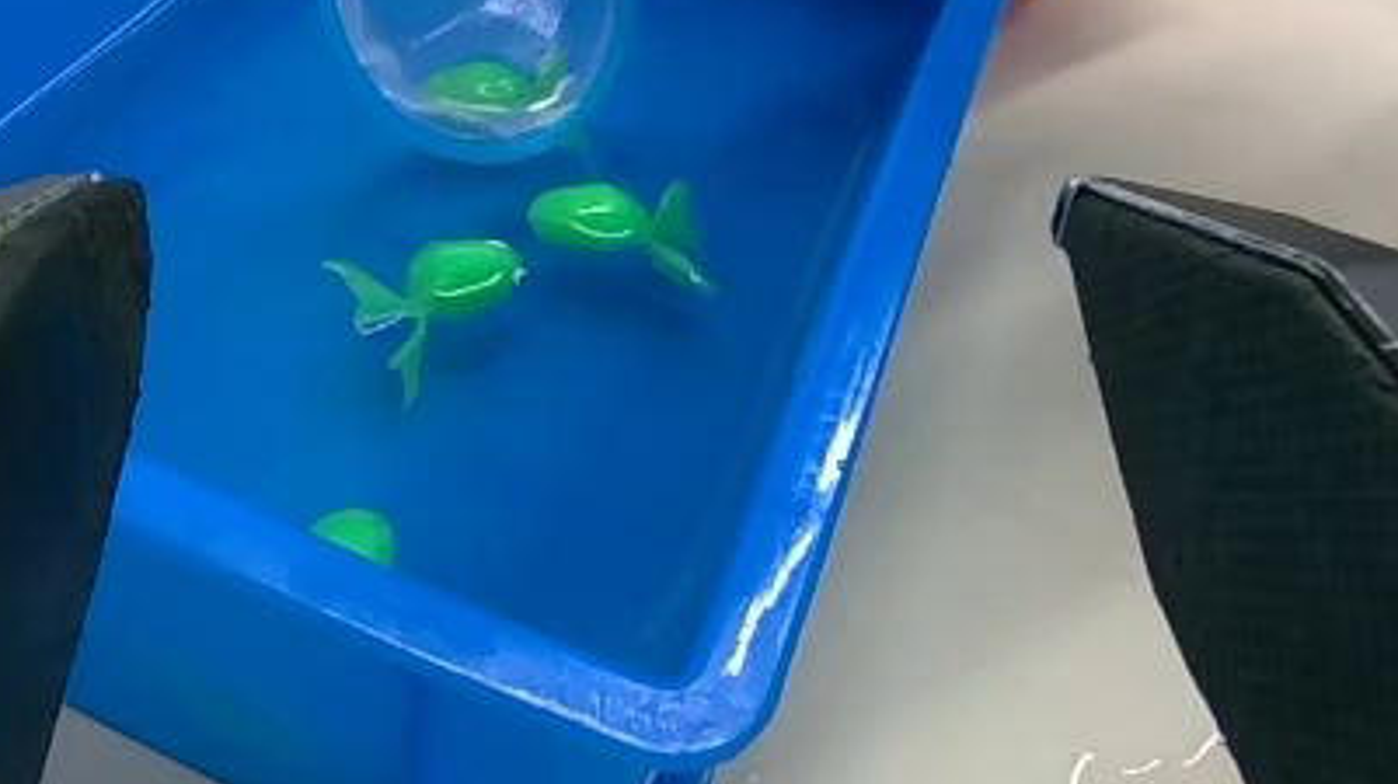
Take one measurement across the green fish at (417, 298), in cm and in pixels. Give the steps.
Real size ≈ 3.1 cm
Endpoints: (367, 332), (504, 241)
Size in pixels = √((504 - 367)² + (332 - 241)²) = 164 px
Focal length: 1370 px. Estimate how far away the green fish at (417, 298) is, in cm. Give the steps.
Depth = focal length · real size / size in pixels = 1370 · 3.1 / 164 = 25.9 cm
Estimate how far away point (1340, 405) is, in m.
0.067
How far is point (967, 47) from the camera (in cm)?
22.7
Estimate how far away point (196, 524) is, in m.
0.147
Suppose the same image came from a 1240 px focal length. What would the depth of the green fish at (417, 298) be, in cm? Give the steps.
Depth = focal length · real size / size in pixels = 1240 · 3.1 / 164 = 23.4 cm
